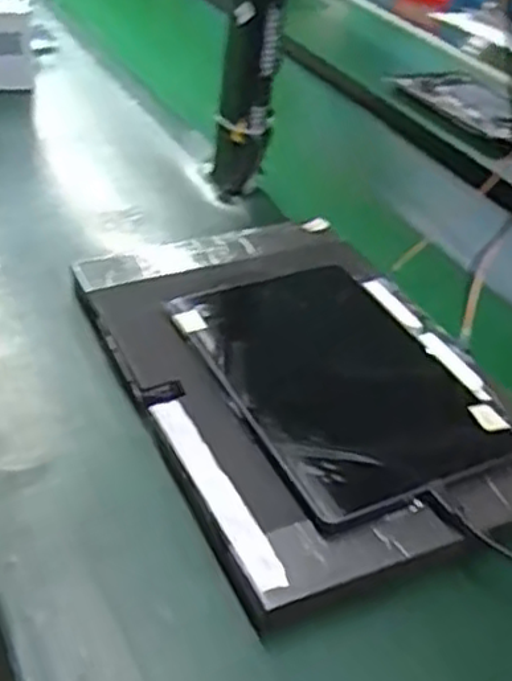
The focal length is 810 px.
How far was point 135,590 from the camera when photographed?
19.01 inches

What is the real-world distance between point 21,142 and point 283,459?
0.558 metres

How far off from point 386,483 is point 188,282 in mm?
260

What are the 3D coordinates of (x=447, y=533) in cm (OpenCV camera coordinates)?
(12.1, 12.1, 50.8)

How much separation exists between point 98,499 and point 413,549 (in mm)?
207

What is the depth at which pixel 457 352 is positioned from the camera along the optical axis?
0.642 metres

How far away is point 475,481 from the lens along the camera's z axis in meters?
0.532

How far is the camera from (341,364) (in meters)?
0.609

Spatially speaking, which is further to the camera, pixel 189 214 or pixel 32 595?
pixel 189 214

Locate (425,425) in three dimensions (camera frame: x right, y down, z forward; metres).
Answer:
(0.118, 0.059, 0.565)

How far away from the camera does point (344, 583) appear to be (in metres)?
0.478

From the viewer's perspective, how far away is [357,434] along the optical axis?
55.1 cm

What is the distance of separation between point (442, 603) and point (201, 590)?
145 mm

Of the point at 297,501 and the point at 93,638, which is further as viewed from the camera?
the point at 297,501

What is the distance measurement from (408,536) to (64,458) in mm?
240

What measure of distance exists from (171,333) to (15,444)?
0.472 ft

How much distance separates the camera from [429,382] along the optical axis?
0.597 meters

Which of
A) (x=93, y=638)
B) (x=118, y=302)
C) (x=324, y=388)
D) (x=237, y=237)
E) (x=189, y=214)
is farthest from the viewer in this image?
(x=189, y=214)

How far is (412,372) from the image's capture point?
606mm

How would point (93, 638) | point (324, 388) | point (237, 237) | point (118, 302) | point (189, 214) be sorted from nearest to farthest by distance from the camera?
point (93, 638) → point (324, 388) → point (118, 302) → point (237, 237) → point (189, 214)

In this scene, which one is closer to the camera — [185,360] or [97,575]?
[97,575]

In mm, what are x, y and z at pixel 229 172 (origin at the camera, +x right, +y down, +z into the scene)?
(-29, -181, 877)

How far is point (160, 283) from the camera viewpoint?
69.2cm
